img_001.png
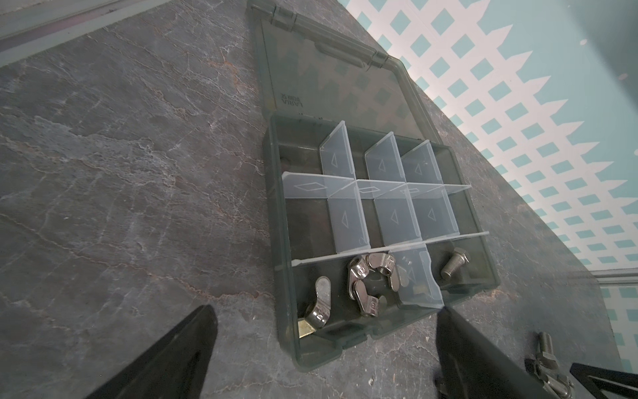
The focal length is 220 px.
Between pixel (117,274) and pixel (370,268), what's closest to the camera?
That would be pixel (117,274).
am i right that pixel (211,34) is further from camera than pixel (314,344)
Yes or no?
Yes.
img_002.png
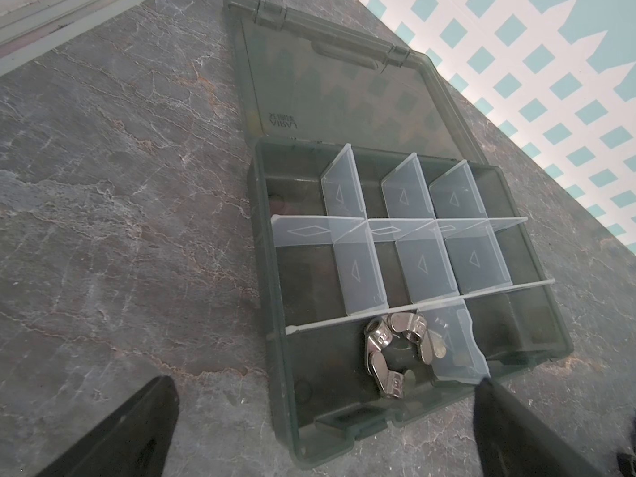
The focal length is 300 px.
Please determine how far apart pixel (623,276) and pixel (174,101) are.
70.8cm
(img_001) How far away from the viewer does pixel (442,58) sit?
Approximately 46.6cm.
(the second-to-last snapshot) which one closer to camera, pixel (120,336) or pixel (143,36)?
Pixel (120,336) is nearer the lens.
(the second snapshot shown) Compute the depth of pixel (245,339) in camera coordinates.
21.6cm or so.
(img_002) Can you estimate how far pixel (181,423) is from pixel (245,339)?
The distance is about 5.7cm.
